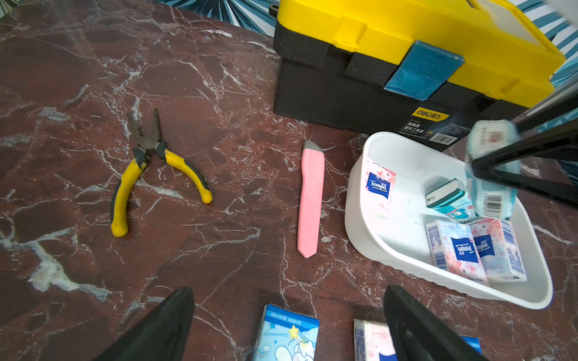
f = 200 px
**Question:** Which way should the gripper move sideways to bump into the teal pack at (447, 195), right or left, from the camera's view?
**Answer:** Right.

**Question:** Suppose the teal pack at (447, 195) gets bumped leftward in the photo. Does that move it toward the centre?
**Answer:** Yes.

